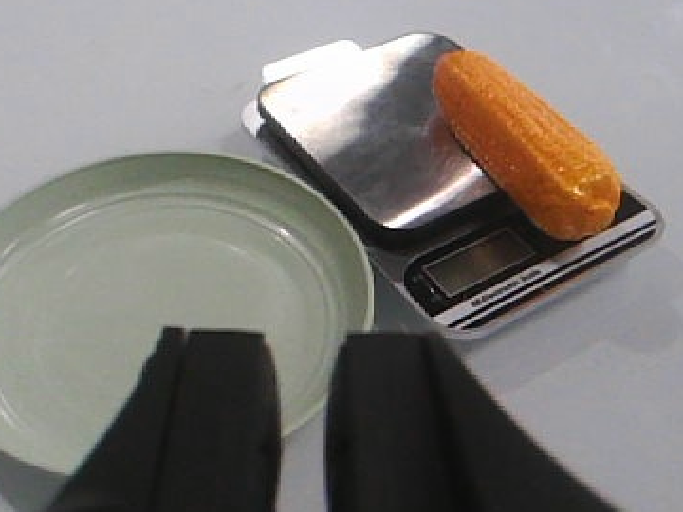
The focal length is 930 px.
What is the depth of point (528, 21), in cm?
66.3
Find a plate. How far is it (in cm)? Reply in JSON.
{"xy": [55, 302], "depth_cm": 44.1}
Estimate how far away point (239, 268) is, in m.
0.464
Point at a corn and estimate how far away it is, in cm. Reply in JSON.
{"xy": [532, 152], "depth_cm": 43.9}
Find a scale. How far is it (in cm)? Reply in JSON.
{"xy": [351, 118], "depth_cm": 50.8}
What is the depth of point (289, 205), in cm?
48.0
